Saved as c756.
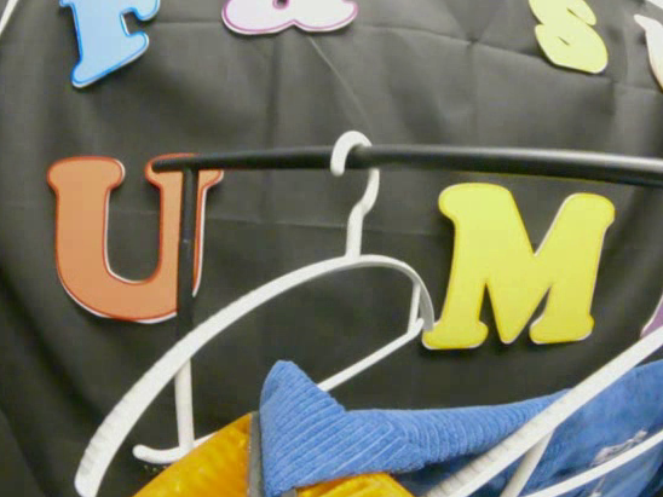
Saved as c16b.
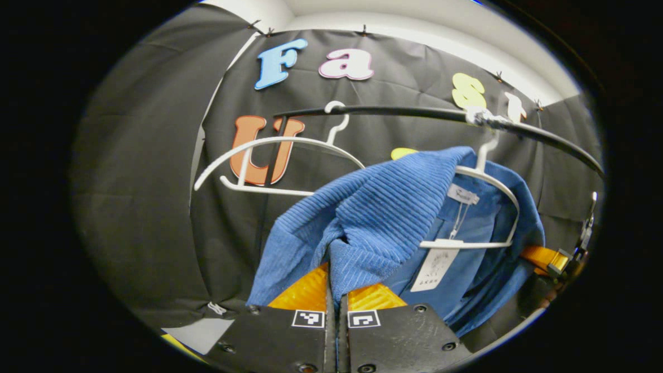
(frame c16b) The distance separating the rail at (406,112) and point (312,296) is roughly 9.6 in.
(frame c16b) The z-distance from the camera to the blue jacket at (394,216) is 4.3 in.
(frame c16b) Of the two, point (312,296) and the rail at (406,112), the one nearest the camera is point (312,296).
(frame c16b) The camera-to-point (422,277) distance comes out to 6.2 in.
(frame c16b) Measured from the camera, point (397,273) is 6.1 in away.
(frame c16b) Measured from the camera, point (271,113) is 24.1 in away.
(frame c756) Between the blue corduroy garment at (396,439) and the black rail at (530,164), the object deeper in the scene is the black rail.
